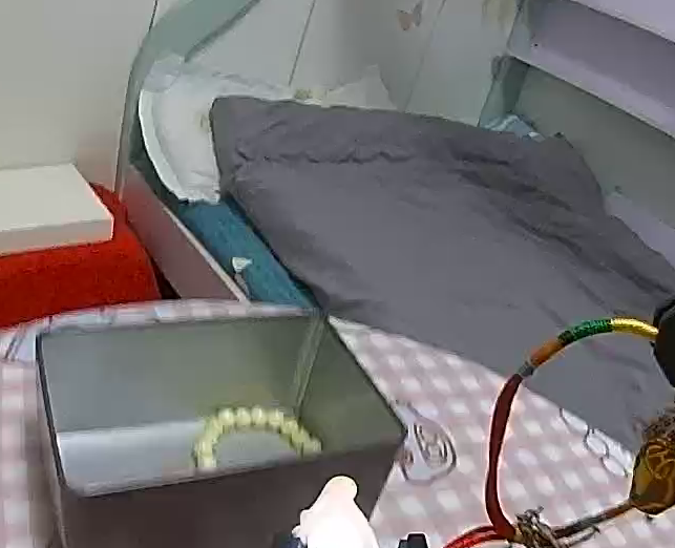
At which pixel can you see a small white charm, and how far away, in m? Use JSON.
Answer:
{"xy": [344, 535], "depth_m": 0.121}

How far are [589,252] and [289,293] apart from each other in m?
0.669

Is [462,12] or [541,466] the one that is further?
[462,12]

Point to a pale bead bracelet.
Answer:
(255, 434)

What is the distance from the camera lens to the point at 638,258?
4.475ft

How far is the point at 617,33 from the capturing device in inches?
64.61

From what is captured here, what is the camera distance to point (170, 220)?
1232 millimetres

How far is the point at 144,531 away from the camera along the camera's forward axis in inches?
8.49

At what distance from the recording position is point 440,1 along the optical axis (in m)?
1.692

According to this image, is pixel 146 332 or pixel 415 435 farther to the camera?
pixel 415 435

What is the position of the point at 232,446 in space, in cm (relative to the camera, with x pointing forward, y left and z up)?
(31.7, 5.4, -8.6)

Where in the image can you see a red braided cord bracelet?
(505, 418)

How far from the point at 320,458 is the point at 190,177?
1082 mm

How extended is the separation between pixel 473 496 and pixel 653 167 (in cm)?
157.2

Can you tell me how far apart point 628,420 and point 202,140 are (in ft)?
3.123

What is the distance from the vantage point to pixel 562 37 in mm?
1801

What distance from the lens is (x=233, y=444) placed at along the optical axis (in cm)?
32.0

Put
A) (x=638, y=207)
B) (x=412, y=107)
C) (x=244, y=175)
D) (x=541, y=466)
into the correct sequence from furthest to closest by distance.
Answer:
(x=412, y=107), (x=638, y=207), (x=244, y=175), (x=541, y=466)

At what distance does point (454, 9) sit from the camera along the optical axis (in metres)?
1.734

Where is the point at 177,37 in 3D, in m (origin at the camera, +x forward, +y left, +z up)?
(1.343, 0.346, 0.533)
